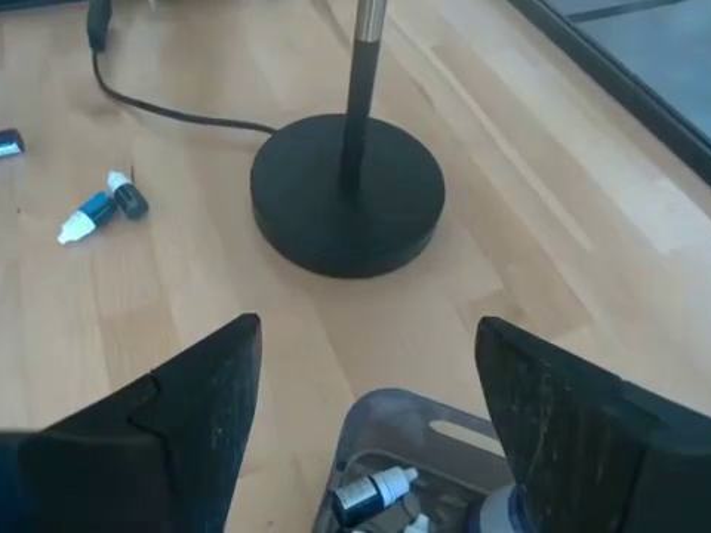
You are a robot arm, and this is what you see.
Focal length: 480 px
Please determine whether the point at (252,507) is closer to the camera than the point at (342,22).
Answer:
Yep.
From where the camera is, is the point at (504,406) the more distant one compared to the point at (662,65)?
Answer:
Nope.
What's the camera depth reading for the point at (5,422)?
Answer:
Roughly 270 millimetres.
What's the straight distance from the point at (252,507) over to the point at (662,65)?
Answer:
Roughly 2488 millimetres.
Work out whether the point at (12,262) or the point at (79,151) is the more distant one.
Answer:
The point at (79,151).
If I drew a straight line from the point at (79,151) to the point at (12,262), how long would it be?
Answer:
Roughly 114 millimetres.
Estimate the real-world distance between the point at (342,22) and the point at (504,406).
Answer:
Roughly 539 millimetres.
